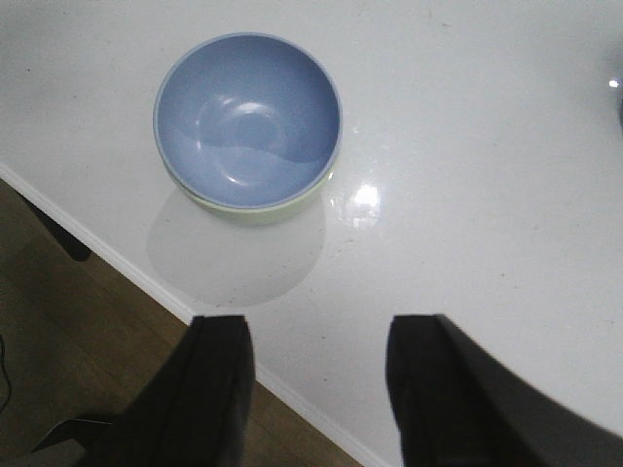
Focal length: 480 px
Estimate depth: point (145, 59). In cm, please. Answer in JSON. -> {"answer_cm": 47.6}
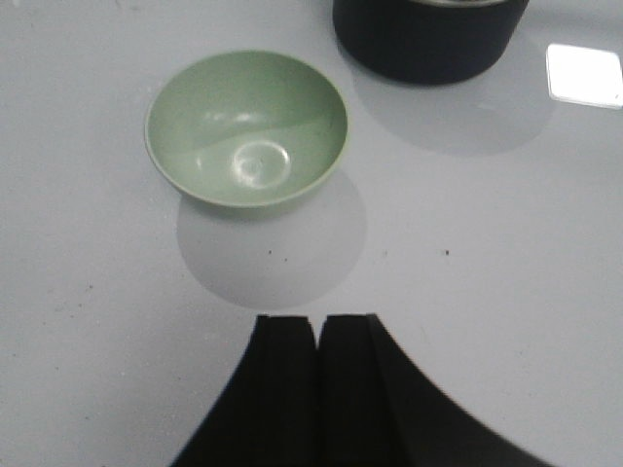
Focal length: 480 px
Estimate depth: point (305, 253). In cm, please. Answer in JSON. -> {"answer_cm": 33.6}
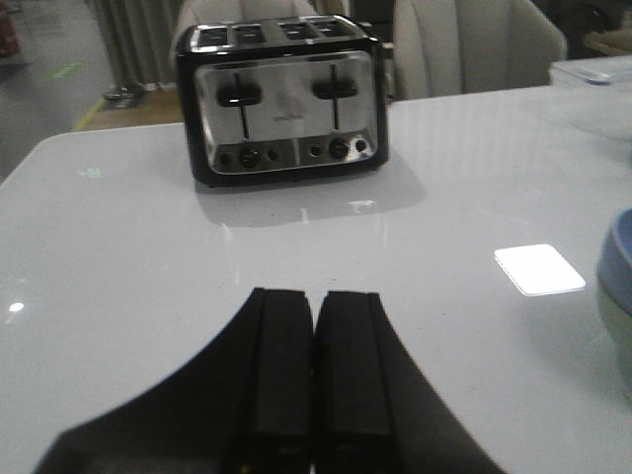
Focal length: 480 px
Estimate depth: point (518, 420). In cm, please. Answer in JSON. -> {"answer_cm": 32.3}
